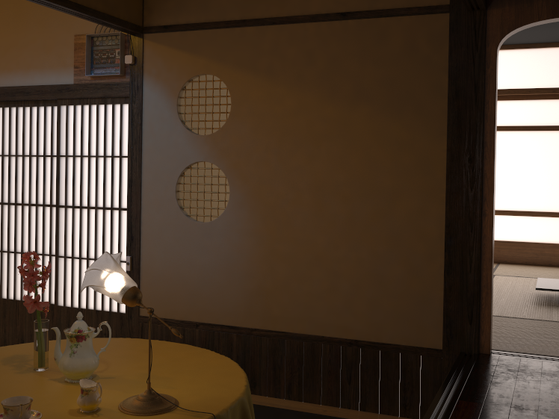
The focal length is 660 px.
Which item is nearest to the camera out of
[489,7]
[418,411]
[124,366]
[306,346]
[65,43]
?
[124,366]

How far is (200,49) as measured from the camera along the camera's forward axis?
14.8 ft

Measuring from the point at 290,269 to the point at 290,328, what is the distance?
379mm

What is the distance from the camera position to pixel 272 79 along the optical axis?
4.31 m

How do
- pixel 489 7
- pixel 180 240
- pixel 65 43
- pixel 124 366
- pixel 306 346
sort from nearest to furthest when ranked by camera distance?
pixel 124 366 → pixel 489 7 → pixel 306 346 → pixel 180 240 → pixel 65 43

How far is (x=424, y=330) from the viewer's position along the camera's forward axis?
3.99 meters

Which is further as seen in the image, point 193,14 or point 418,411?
point 193,14

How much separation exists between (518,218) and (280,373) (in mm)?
8414

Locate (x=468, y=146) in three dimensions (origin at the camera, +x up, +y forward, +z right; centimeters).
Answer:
(37, 383, 111)

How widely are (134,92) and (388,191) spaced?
197 centimetres

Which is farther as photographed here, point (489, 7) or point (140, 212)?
point (140, 212)

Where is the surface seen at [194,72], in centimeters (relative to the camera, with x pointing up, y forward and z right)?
(94, 453, -58)

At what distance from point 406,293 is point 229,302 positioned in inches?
47.6

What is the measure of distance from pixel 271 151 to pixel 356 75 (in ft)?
2.43

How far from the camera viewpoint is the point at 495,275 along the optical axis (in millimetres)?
6847

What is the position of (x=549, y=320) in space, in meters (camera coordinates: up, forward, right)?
(-0.80, 4.76, 1.95)

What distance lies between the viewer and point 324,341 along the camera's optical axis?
167 inches

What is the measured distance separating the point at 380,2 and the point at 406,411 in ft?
8.21

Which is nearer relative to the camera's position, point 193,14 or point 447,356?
point 447,356

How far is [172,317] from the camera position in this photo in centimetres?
469

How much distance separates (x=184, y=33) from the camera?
4.55 metres

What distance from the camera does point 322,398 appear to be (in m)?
4.27

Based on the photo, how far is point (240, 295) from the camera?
4.47 m
